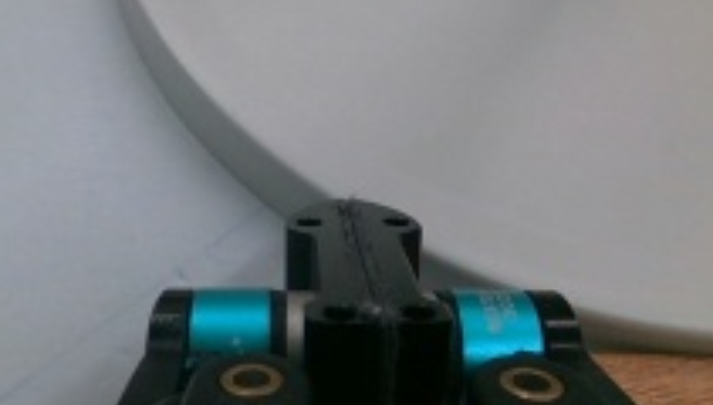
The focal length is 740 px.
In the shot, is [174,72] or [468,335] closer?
[468,335]

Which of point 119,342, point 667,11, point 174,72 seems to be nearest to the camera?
point 119,342

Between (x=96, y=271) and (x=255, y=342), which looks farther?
(x=96, y=271)

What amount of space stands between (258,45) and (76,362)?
0.061 meters

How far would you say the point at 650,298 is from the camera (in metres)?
0.112

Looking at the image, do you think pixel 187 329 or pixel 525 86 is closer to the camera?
pixel 187 329

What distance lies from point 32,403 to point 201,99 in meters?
0.055

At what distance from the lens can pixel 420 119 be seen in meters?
0.123

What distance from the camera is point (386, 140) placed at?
120mm

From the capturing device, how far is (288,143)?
0.116m

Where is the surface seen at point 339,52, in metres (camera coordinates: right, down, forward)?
(-0.003, -0.026, 0.129)

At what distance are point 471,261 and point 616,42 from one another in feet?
0.194

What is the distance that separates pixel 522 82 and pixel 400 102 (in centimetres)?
2.3

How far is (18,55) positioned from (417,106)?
0.073m

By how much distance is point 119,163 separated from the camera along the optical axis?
12.1 cm

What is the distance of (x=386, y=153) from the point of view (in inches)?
4.66

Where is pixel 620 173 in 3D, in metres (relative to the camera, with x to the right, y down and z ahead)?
(0.042, -0.004, 0.124)

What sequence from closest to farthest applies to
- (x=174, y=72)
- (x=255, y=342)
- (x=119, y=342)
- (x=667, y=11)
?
1. (x=255, y=342)
2. (x=119, y=342)
3. (x=174, y=72)
4. (x=667, y=11)

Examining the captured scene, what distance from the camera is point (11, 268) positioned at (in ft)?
0.352

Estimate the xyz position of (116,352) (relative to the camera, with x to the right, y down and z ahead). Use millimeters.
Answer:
(-35, 22, 103)

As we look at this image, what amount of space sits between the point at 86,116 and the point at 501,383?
0.300 feet

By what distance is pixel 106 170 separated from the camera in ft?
0.394

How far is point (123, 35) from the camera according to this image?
13.8 centimetres
